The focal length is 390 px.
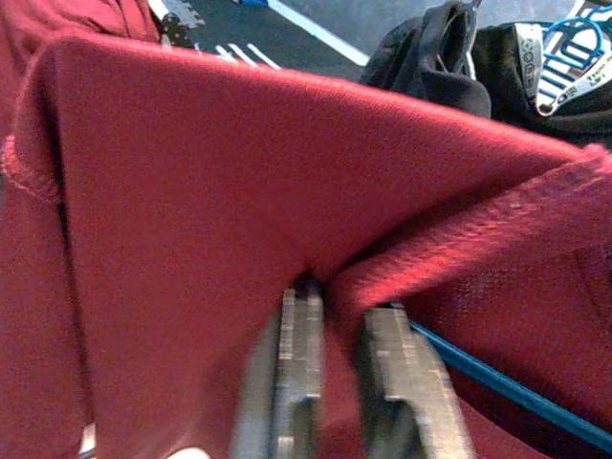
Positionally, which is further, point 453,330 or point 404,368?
point 453,330

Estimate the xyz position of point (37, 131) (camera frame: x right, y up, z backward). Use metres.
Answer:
(-0.063, 0.023, -0.090)

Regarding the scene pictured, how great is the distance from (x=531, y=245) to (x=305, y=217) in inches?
1.69

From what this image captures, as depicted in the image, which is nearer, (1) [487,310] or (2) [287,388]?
(2) [287,388]

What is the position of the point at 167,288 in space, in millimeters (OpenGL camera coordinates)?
(-39, -17, -109)

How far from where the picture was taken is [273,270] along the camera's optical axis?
9.3 cm

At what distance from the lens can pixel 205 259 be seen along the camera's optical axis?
0.099 m

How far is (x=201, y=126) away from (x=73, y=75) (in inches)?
1.16

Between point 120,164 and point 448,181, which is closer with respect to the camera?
point 448,181

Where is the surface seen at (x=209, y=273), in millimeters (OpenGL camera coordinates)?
(-25, -12, -101)

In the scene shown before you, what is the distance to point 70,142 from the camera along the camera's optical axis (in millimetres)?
88

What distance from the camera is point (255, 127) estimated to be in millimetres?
74

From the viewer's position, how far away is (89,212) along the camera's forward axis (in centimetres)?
9.7

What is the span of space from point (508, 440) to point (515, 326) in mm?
28

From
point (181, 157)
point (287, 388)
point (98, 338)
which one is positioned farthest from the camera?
point (98, 338)

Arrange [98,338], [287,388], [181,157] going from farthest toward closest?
[98,338] → [181,157] → [287,388]

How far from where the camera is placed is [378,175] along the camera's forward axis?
2.82 inches

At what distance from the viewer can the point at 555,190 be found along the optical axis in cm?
6.0

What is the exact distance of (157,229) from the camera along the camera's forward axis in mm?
98

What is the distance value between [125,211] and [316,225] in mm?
49

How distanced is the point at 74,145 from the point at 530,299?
4.42 inches

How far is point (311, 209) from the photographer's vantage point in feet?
0.270
